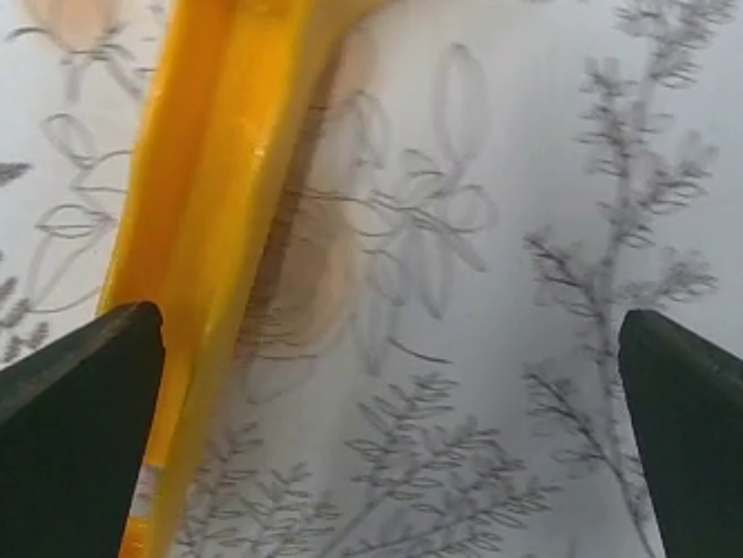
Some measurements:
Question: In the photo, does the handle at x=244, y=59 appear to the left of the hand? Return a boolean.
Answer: true

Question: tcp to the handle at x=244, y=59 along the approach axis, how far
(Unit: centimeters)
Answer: 3.1 cm

